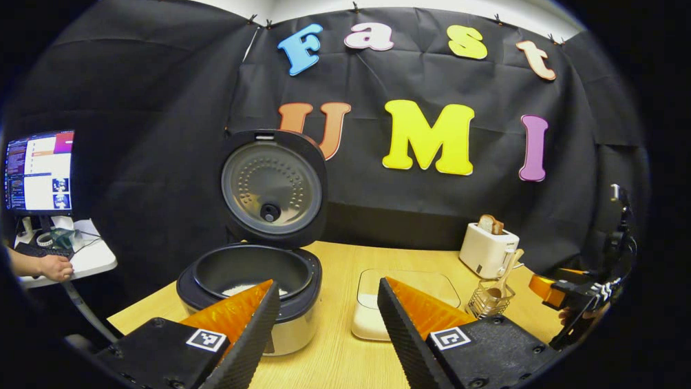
- what is distance of the rice cooker at x=294, y=335 to the camera
[a] 12.5 cm [b] 20.8 cm
- b
- Tell me how far it is between point x=413, y=188 and the rice cooker at x=294, y=335.
[a] 65.2 cm [b] 102.8 cm
- a
- Could you check which is nearer to the camera, point x=467, y=140 or point x=252, y=282?
[a] point x=252, y=282 [b] point x=467, y=140
- a
- how far away is point x=322, y=352 from the camera in this shot
[a] 26.1 cm [b] 12.2 cm
- a
- i need the depth for point x=249, y=89
[a] 56.4 cm [b] 127.8 cm [c] 84.9 cm [d] 192.3 cm
- c
- I'm trying to figure out if point x=413, y=188 or point x=330, y=326 is closer to the camera. Which?
[a] point x=413, y=188 [b] point x=330, y=326
- b
- Could you tell me how far apart point x=467, y=140 and point x=252, y=282 really are?
[a] 48.0 cm [b] 130.5 cm [c] 79.2 cm [d] 29.1 cm
- c
- At what distance from the camera does point x=246, y=101 appear?
[a] 45.4 cm [b] 24.1 cm [c] 85.2 cm
- c
